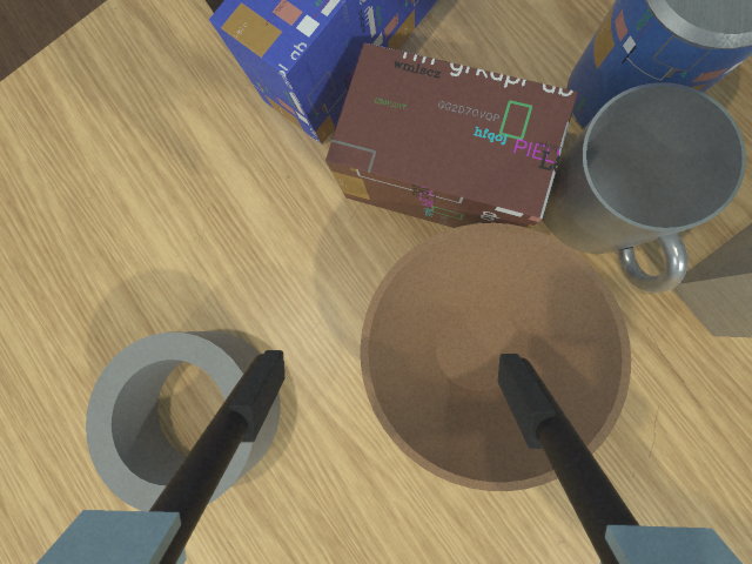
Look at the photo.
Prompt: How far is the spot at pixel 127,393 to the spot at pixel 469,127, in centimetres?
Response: 26.9 cm

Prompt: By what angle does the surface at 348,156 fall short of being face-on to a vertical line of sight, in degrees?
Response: 0°

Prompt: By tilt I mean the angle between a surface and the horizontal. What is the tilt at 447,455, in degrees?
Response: 56°

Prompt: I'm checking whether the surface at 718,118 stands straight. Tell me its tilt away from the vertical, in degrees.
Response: 1°

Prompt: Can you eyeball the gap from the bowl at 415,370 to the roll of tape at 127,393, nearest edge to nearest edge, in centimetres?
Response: 7.0 cm

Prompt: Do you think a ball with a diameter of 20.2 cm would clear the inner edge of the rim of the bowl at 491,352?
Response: No

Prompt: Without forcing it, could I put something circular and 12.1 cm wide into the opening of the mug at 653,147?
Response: No

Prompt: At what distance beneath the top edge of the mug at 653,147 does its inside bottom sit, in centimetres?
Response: 7.7 cm

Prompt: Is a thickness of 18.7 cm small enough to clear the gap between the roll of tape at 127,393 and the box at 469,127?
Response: No

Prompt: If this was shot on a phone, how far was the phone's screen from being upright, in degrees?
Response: 82°

